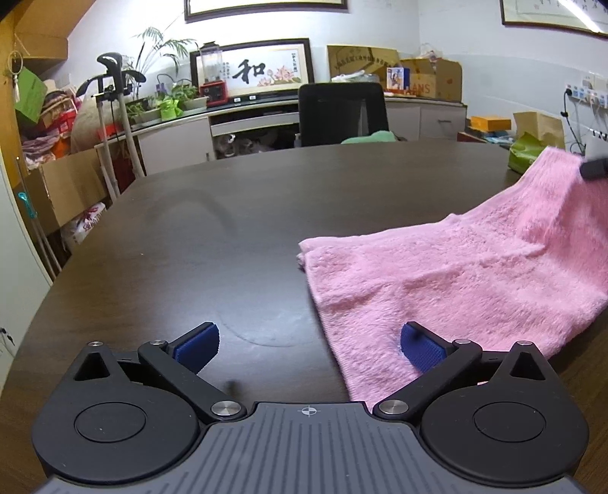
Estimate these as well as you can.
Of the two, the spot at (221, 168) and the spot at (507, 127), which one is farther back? spot at (507, 127)
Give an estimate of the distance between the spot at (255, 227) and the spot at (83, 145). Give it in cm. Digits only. 175.3
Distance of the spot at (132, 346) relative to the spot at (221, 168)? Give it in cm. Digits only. 41.0
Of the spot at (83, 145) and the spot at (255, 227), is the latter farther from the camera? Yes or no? No
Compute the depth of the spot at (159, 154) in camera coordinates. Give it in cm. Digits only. 129.4
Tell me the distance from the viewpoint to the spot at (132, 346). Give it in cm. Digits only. 16.2
